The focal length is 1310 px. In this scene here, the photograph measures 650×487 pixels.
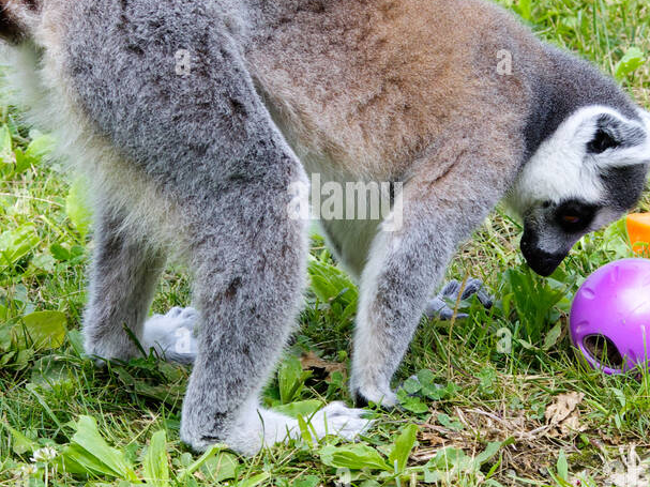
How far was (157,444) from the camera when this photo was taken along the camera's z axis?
3.71 m

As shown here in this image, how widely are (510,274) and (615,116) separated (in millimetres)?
644

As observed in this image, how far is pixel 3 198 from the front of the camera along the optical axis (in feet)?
16.6

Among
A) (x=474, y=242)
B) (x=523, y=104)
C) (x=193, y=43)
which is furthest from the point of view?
(x=474, y=242)

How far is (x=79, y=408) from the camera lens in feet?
13.4

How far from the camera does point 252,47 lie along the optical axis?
3.74 meters

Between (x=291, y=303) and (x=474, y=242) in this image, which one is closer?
(x=291, y=303)

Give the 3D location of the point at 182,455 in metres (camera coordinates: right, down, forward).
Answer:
(-0.41, 0.62, 3.80)

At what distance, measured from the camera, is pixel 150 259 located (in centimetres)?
431

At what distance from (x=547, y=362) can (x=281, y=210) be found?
1101mm

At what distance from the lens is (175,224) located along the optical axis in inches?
146

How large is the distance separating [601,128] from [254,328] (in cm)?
137

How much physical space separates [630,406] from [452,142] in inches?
38.3

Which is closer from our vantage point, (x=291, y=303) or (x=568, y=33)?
(x=291, y=303)

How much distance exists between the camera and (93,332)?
4.36 m

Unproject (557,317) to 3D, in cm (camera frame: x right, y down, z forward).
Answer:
(78, 25, 440)

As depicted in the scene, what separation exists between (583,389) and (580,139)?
32.6 inches

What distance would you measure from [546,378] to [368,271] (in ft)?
2.15

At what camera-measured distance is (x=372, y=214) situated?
4253 mm

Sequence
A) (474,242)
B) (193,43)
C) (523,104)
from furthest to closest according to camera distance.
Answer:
(474,242) > (523,104) > (193,43)

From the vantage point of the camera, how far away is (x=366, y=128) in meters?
4.00

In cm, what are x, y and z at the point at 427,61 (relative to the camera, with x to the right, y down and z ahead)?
(32, -57, 407)

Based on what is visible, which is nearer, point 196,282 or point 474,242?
point 196,282
